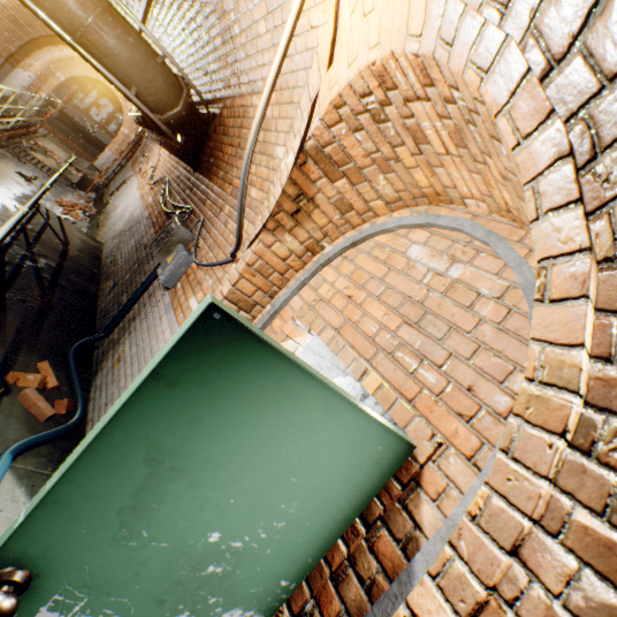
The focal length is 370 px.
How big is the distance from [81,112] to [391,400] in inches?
1483

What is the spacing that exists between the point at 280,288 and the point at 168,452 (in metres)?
1.66

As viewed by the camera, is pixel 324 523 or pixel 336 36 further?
pixel 336 36

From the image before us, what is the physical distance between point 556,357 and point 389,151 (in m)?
1.40

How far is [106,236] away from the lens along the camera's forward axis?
27.8ft

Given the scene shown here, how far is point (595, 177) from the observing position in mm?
828

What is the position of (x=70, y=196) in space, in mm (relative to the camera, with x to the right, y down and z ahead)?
(-8223, -3930, 12653)

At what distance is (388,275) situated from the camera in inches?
82.0

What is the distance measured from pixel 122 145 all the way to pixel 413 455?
22599 mm

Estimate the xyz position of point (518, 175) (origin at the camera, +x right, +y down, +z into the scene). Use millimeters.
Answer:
(674, -429, 1143)

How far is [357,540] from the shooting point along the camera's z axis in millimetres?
1462

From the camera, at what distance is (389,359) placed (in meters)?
1.80

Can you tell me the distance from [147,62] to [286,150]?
76.1 inches

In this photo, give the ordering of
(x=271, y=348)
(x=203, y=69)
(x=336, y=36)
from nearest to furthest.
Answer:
(x=271, y=348) → (x=336, y=36) → (x=203, y=69)

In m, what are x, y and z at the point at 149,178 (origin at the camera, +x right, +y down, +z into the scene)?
(-3.79, -3.11, 8.64)

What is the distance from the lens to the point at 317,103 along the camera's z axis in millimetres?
1865

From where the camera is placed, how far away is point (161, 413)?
1.10 m

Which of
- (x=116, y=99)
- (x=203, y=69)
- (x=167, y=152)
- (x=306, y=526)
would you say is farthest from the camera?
(x=116, y=99)

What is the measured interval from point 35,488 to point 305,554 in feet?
7.45

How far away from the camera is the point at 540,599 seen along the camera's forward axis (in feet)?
2.76

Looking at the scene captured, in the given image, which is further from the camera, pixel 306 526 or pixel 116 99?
pixel 116 99

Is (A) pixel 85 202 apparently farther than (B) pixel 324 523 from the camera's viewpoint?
Yes

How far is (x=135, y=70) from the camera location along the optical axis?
3.18 m
